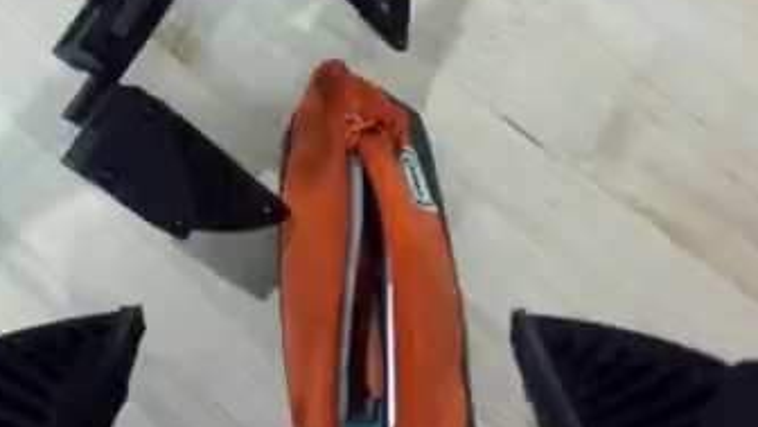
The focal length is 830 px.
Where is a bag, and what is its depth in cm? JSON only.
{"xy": [371, 310], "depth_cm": 37.5}
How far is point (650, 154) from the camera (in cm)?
44.1
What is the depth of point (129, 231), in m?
0.466
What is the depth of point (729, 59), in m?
0.448
